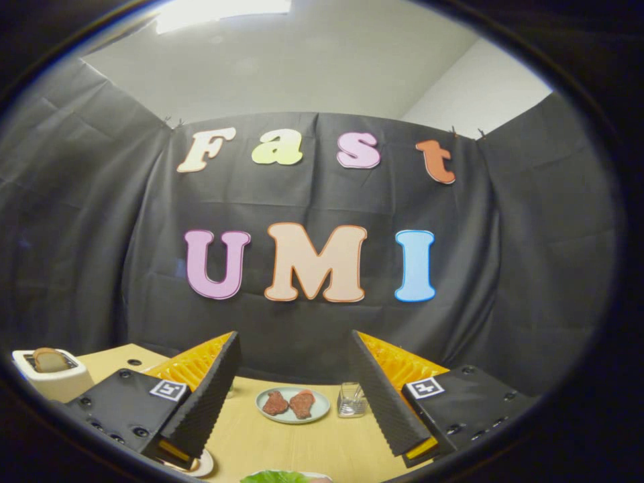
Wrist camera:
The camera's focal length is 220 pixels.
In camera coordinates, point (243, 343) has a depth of 72 cm.
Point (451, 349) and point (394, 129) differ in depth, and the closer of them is point (451, 349).
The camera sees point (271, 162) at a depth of 90 cm.
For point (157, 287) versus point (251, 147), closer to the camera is point (157, 287).
